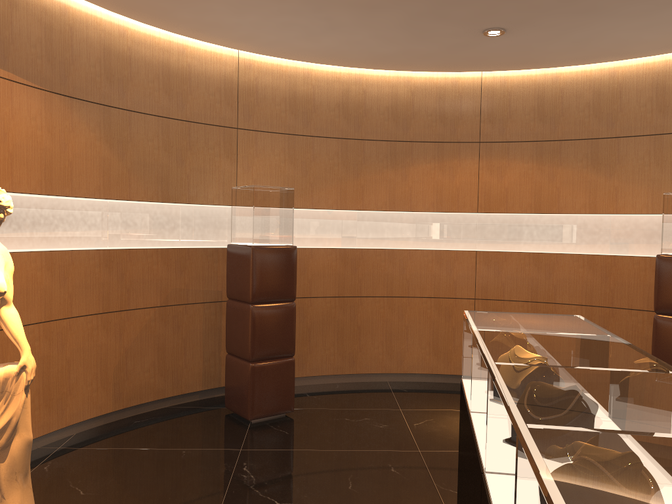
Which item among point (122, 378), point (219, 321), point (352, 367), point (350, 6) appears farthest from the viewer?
point (352, 367)

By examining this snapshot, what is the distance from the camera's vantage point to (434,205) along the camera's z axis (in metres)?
6.23

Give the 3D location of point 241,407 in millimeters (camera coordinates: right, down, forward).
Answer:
(-804, 1322, 4935)

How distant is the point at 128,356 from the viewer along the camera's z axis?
4.92 meters

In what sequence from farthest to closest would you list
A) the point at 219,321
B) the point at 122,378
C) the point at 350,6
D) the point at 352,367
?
the point at 352,367 > the point at 219,321 > the point at 122,378 > the point at 350,6

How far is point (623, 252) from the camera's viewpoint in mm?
5661

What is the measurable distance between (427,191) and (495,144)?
855 mm

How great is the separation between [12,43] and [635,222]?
543 centimetres

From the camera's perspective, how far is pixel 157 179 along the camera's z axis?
507 cm

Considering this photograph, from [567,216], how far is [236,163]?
3359 mm

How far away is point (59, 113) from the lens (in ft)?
14.0

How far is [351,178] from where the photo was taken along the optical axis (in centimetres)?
613

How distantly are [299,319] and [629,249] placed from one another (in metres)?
3.31

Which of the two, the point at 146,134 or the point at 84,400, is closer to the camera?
the point at 84,400

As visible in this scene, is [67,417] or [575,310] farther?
[575,310]

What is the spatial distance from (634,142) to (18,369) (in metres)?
5.44

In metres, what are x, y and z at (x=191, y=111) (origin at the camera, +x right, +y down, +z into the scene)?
(-1.32, -1.28, 5.29)

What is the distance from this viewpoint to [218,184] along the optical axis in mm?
5504

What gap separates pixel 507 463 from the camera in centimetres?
143

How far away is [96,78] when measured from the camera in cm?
456

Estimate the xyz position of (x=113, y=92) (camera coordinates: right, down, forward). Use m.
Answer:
(-1.80, -1.28, 4.69)

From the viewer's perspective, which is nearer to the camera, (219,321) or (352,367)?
(219,321)

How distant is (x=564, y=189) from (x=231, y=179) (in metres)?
3.35
